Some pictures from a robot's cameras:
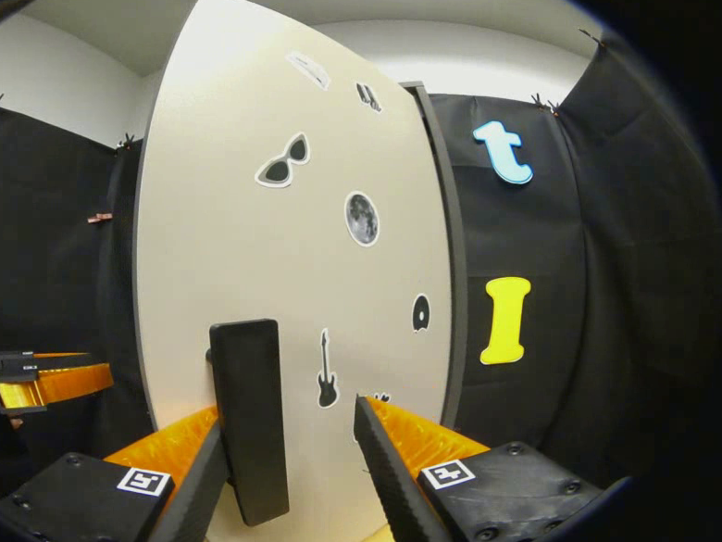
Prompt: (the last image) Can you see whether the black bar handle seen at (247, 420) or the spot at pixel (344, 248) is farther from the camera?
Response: the spot at pixel (344, 248)

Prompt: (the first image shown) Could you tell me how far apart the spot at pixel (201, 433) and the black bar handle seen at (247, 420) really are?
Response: 0.9 in

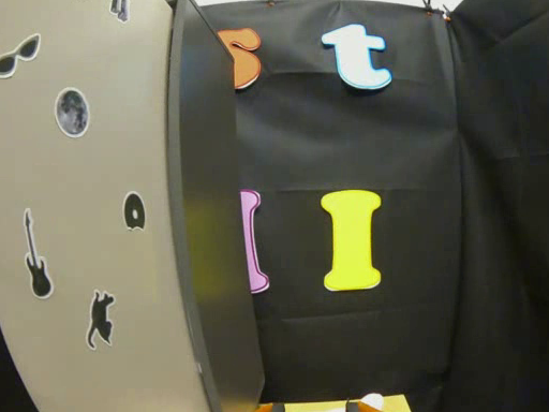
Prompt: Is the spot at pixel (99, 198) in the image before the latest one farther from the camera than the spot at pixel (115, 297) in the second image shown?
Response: yes

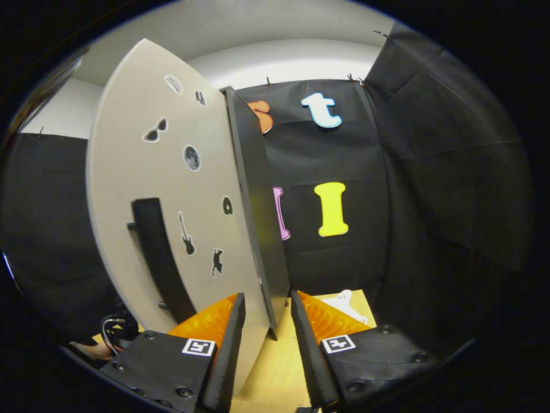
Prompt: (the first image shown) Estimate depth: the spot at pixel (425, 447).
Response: 3.8 in

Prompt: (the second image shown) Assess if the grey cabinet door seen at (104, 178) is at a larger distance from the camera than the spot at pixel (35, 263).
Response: yes

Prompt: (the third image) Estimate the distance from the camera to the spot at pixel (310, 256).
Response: 38.7 in

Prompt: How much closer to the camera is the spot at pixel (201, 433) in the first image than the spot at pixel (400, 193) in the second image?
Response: 33.9 in

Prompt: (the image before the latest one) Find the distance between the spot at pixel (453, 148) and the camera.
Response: 38.0 in

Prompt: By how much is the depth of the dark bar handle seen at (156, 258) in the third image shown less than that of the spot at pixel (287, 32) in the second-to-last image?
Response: 34.3 in

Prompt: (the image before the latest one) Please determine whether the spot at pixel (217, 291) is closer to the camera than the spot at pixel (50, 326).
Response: no

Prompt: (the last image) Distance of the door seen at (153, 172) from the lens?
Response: 6.7 in

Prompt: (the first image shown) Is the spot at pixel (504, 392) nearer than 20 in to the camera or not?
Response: no

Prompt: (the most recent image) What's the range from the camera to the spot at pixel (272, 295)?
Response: 18.9 in

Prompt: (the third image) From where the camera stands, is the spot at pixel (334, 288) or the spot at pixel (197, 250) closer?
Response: the spot at pixel (197, 250)

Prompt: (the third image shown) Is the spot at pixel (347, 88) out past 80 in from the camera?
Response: no

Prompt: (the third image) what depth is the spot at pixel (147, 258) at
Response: 4.4 in

